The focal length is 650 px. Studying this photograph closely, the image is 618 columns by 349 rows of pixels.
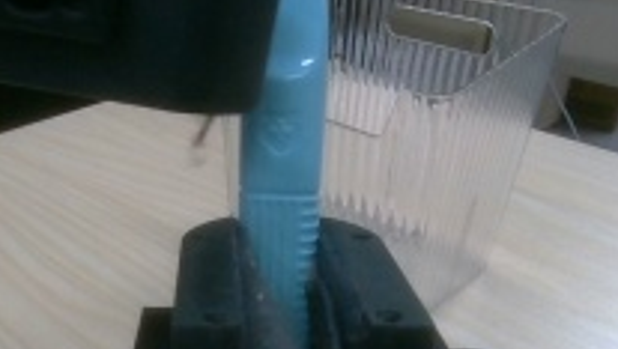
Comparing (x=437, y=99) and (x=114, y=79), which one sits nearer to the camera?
(x=114, y=79)

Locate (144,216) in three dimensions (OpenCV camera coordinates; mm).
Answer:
(-87, 22, 335)

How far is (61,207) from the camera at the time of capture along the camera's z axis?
0.34 meters

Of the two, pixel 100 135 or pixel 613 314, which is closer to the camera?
pixel 613 314

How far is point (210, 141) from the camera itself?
423 mm

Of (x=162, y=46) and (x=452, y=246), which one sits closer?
(x=162, y=46)

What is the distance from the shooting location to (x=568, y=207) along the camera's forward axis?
1.225ft

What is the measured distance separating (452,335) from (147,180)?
0.633 feet

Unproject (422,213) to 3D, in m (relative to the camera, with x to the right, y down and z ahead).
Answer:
(0.039, 0.014, 0.236)

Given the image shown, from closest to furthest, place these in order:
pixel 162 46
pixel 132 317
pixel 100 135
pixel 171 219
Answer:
pixel 162 46
pixel 132 317
pixel 171 219
pixel 100 135

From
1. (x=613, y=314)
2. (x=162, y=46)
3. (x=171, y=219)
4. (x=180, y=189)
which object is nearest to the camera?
(x=162, y=46)

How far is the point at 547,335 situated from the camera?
27.4 cm

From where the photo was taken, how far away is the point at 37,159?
15.13 inches

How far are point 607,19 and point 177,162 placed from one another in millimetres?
1377

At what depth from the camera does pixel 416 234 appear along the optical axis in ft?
0.79

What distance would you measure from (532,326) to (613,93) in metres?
2.06

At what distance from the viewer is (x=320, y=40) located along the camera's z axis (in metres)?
0.08

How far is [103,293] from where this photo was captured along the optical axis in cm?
27.4

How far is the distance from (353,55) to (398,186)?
12.0cm

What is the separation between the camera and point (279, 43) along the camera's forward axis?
0.08 m

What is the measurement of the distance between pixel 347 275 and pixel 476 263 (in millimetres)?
232

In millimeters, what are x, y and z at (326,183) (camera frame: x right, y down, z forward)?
(6, 4, 254)
